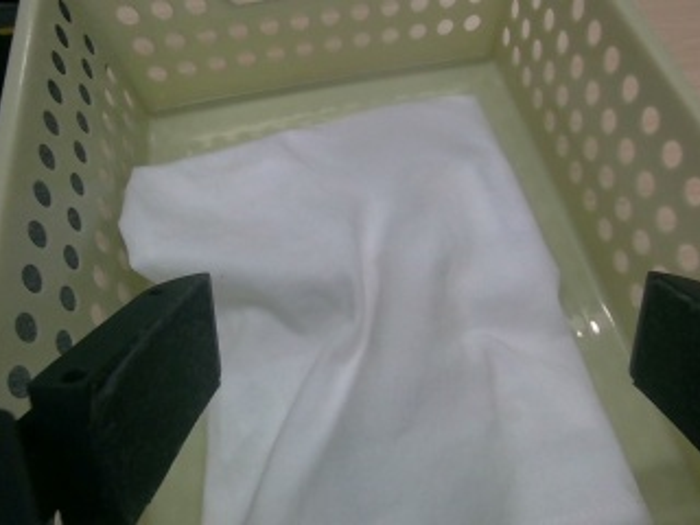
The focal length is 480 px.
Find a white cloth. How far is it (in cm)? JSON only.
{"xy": [405, 410], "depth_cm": 14.3}
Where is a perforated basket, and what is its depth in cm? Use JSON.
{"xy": [152, 82], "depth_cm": 23.8}
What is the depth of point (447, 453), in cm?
13.9
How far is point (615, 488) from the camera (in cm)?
15.4
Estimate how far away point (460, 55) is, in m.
0.267
